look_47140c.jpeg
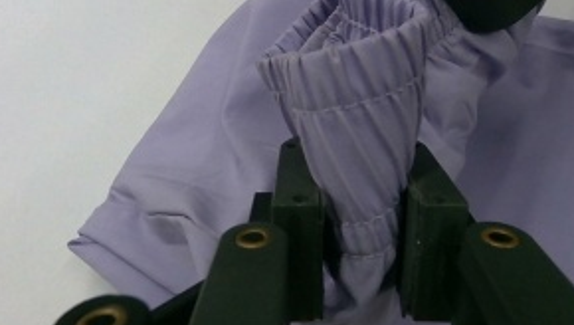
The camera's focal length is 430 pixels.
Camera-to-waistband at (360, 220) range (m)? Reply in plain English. I'd estimate 0.08 metres.
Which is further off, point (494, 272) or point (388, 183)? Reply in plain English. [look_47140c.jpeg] That's point (388, 183).
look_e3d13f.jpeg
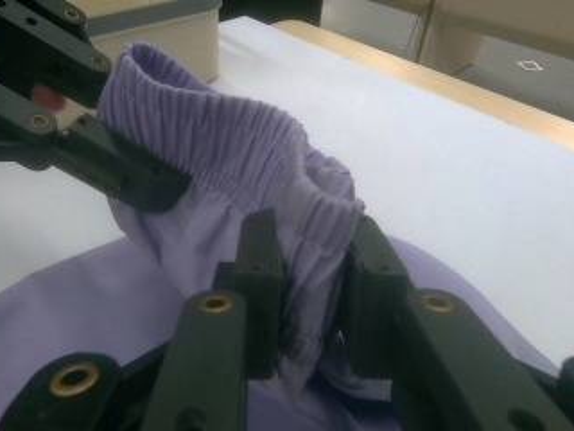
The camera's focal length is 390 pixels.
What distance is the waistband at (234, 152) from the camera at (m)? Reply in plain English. That's 0.12 metres.
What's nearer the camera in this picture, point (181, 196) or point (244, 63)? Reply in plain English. Point (181, 196) is closer.
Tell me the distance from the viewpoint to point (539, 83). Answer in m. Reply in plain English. It's about 1.98 metres away.
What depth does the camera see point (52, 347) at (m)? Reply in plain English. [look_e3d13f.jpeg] Approximately 0.20 metres.
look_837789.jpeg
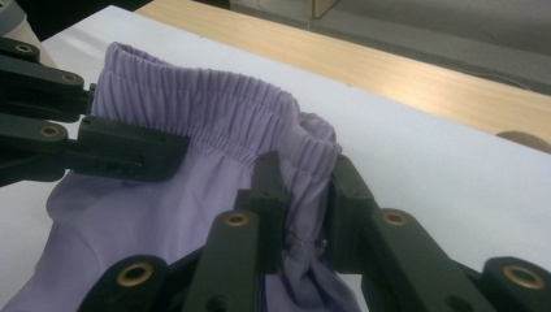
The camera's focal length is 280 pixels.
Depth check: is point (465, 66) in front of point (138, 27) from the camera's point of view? no
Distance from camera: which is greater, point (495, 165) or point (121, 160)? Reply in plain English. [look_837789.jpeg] The more distant is point (495, 165).
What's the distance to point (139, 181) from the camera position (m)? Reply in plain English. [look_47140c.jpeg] Estimated at 0.19 metres.
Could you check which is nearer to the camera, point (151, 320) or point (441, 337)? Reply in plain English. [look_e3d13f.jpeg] The closer one is point (441, 337).
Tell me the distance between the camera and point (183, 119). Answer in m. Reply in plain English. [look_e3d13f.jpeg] The depth is 0.10 metres.
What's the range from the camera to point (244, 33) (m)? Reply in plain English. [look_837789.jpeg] Around 0.39 metres.
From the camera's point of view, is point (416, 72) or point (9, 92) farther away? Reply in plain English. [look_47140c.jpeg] Point (9, 92), it's more distant.
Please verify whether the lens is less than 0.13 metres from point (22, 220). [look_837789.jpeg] no
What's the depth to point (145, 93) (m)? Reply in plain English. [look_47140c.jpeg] Point (145, 93) sits about 0.24 metres away.
